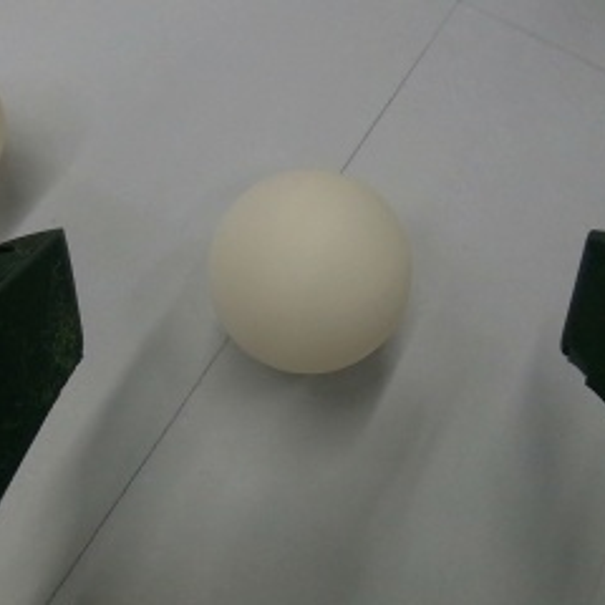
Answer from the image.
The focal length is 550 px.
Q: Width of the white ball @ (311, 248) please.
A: 3.7 cm
